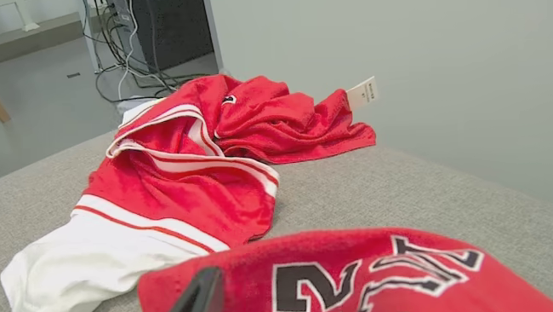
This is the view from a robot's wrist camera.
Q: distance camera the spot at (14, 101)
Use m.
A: 1.790m.
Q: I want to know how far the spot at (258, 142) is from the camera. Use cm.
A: 36.4cm.
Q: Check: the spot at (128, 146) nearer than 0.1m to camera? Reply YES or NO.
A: NO.
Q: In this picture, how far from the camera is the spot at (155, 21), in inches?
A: 69.6in.
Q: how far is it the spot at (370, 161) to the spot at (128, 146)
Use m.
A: 0.197m.
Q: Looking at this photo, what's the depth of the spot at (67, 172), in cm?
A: 40.1cm.
